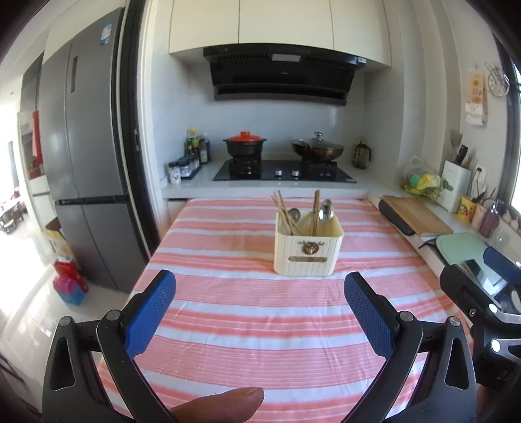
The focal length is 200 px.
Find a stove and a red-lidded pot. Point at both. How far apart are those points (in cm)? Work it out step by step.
Stove: at (252, 168), depth ≈ 109.9 cm
Red-lidded pot: at (245, 144), depth ≈ 102.9 cm
Difference across the image ≈ 12.1 cm
Depth difference = 109.9 - 102.9 = 7.0 cm
Straight-line distance = sqrt(difference across the image^2 + depth difference^2) = sqrt(12.1^2 + 7.0^2) = 14.0 cm
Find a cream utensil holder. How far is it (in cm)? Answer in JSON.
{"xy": [299, 254], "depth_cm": 46.1}
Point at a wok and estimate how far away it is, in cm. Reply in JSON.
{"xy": [319, 150], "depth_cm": 98.0}
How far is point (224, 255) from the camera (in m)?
0.564
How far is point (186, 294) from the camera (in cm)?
43.3
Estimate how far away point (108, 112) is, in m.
0.641
